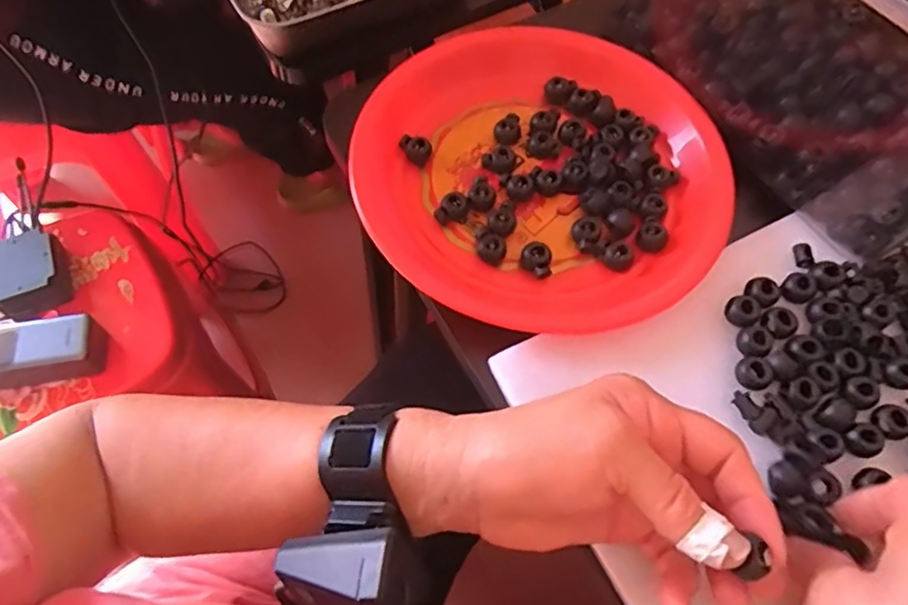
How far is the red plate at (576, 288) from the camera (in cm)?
39.7
